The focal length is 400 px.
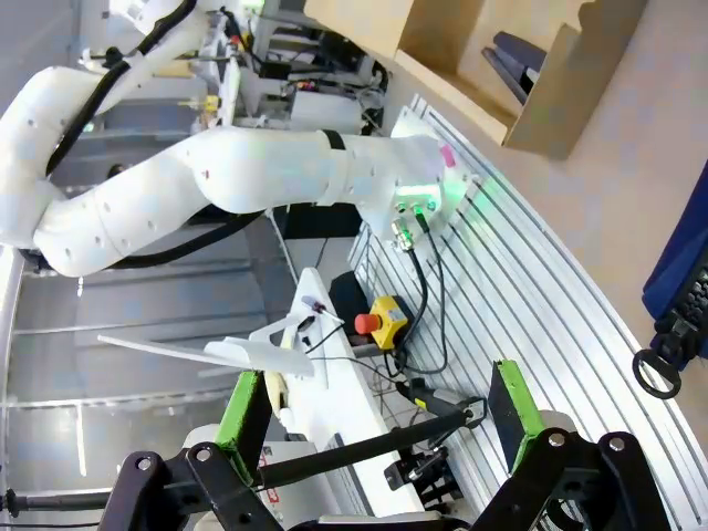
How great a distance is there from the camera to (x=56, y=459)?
1770mm

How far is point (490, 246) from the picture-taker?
577 millimetres

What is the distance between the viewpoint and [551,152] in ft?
0.994

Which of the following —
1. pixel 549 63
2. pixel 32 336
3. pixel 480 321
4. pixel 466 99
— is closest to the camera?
pixel 549 63

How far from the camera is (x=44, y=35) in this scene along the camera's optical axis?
2.323 meters

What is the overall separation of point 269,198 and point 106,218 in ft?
0.687

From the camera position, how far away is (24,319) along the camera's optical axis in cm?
216.2

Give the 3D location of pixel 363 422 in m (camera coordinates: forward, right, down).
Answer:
(0.741, 0.018, 0.285)

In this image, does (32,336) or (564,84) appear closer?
(564,84)

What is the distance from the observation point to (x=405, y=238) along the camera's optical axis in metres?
0.653

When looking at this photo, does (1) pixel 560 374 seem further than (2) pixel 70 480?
No

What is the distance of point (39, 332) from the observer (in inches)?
85.10

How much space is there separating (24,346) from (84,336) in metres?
0.473

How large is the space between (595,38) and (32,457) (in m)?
2.889

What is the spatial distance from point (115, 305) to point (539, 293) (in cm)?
287.2

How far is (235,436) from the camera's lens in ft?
0.370

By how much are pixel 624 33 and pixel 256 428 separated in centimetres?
36.0

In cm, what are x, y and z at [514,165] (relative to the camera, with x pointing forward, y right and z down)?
(36.4, 15.7, -10.6)

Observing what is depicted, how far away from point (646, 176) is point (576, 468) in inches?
10.73

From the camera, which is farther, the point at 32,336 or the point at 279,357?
the point at 32,336

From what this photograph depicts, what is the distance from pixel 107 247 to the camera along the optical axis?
17.19 inches

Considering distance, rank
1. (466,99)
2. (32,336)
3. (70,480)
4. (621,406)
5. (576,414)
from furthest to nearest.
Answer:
(32,336), (70,480), (576,414), (621,406), (466,99)

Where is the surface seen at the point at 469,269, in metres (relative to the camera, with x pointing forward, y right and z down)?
(0.617, 0.182, -0.007)
